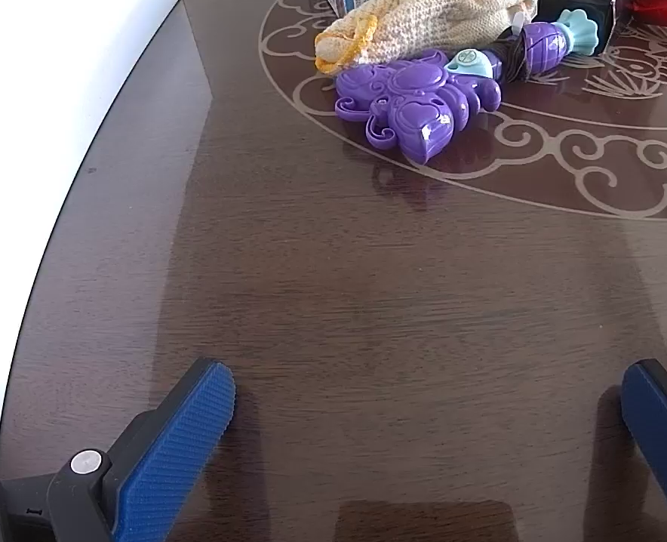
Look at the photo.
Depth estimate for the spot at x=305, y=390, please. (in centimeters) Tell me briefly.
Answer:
The camera sees the spot at x=305, y=390 at a depth of 12.2 cm.
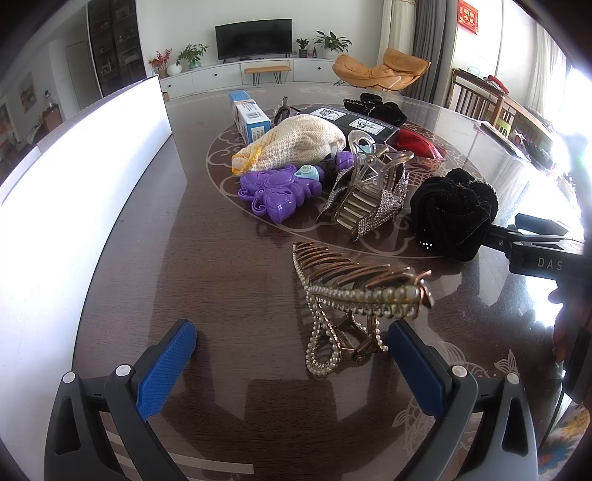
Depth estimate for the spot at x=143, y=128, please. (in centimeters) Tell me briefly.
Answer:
The camera sees the spot at x=143, y=128 at a depth of 19.7 cm.
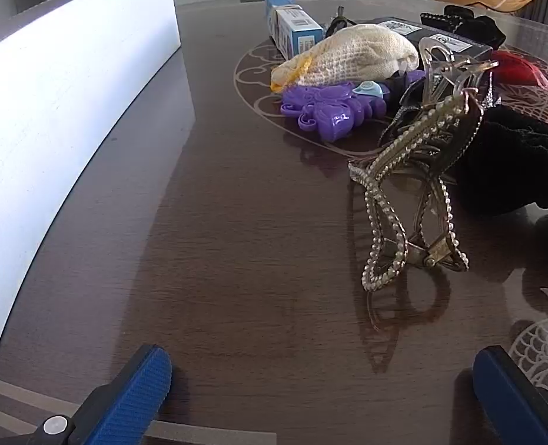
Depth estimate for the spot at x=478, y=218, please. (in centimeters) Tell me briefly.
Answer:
The camera sees the spot at x=478, y=218 at a depth of 15.1 cm.
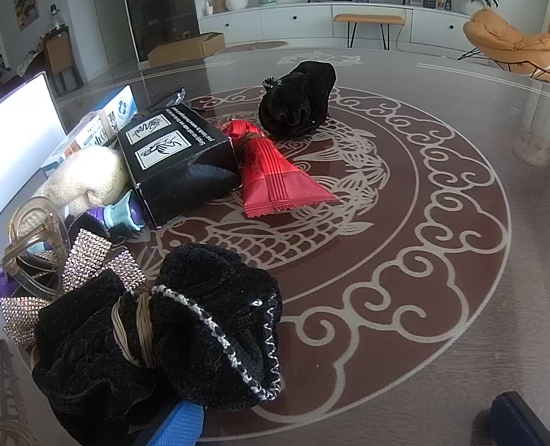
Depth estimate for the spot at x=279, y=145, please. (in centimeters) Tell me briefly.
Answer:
The camera sees the spot at x=279, y=145 at a depth of 24.1 cm.
